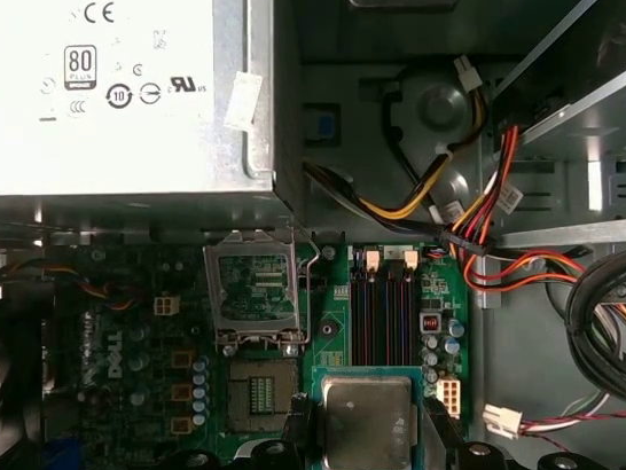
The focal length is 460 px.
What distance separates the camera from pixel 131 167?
0.396 ft

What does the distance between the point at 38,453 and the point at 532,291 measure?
26.9 centimetres

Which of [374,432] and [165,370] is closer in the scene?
[374,432]

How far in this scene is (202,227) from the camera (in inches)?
9.76

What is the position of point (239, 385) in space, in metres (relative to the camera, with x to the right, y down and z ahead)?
(-0.041, 0.084, 0.253)

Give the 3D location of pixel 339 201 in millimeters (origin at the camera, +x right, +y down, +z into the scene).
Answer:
(15, -18, 249)

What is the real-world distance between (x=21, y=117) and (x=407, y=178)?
197 millimetres

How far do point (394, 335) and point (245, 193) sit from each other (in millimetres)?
157

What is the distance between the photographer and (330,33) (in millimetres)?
225

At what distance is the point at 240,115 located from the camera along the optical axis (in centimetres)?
12.0

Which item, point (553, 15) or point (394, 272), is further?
point (394, 272)

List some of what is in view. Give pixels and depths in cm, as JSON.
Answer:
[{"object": "open socket", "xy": [260, 394], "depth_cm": 25.4}, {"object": "cpu", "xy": [368, 423], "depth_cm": 14.6}]

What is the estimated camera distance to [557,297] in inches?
10.25

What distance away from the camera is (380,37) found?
0.233m

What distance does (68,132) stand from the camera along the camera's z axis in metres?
0.122

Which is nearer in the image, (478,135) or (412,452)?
(412,452)

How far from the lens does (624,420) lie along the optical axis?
256 millimetres

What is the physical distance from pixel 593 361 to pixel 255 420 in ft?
0.590
